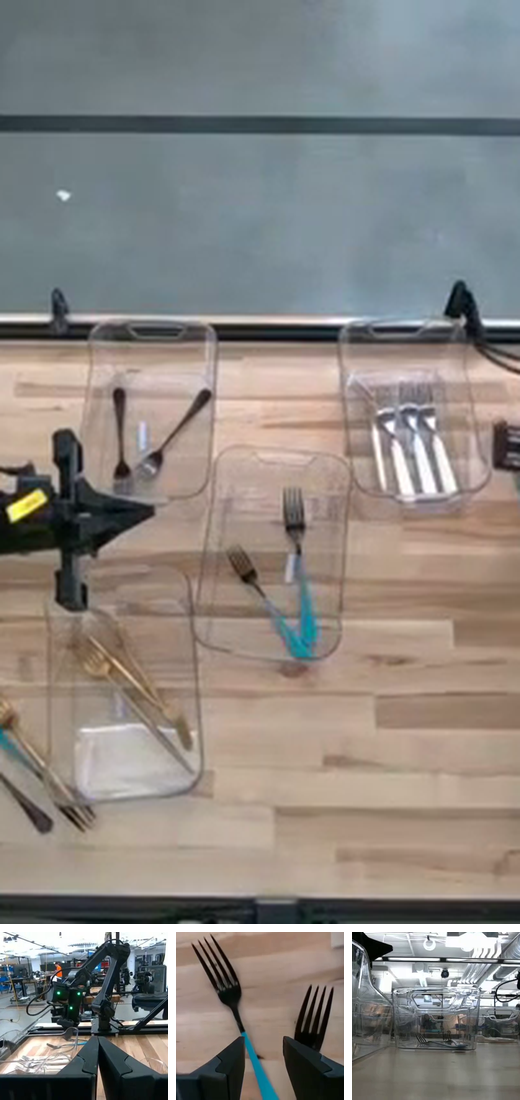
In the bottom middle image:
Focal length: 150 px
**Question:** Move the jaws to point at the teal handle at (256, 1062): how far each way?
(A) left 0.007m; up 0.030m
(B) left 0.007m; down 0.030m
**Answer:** (B)

